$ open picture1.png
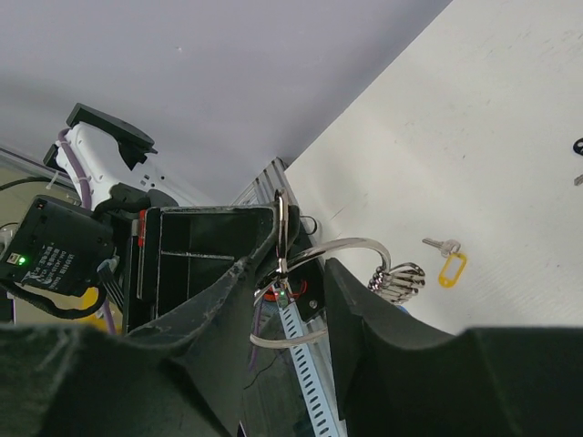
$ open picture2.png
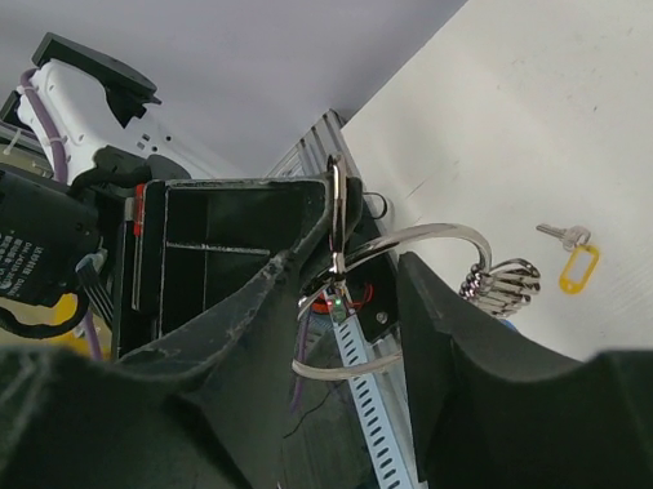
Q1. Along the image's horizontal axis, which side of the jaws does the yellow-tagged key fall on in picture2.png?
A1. right

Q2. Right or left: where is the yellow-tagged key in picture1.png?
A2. right

